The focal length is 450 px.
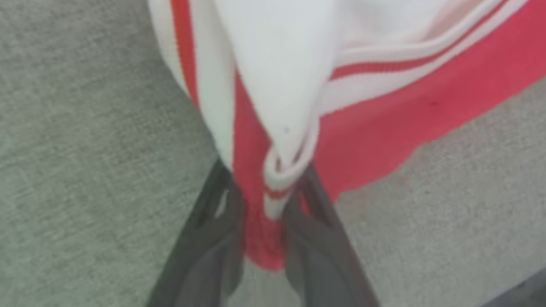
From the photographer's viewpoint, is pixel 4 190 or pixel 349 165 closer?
pixel 4 190

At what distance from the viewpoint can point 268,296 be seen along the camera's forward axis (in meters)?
0.127

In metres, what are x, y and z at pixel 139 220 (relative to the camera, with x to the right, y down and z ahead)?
(-0.033, 0.017, 0.112)

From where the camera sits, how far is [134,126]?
10.6 centimetres

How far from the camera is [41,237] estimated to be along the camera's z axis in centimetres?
10.7

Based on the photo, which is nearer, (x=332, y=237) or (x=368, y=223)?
(x=332, y=237)

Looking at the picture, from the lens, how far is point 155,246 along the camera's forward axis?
11.5 centimetres

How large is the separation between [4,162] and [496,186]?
136mm

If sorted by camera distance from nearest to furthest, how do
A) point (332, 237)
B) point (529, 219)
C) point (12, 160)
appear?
1. point (332, 237)
2. point (12, 160)
3. point (529, 219)

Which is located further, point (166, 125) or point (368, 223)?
point (368, 223)

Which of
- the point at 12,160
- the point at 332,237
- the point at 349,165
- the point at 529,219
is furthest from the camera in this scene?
the point at 529,219

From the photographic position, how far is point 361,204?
0.415ft

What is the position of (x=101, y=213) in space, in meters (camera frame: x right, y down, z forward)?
(-0.042, 0.015, 0.109)

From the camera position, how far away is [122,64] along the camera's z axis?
10.3cm

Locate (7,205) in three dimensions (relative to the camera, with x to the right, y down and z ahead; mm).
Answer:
(-62, 12, 104)

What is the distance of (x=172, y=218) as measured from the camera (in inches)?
4.48

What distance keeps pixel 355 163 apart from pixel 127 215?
0.062 m

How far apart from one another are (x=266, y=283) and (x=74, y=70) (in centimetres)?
7.5

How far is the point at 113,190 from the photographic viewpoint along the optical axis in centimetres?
10.9

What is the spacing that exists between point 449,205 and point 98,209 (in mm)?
100

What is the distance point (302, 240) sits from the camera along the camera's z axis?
0.080 m

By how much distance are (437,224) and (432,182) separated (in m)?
0.014
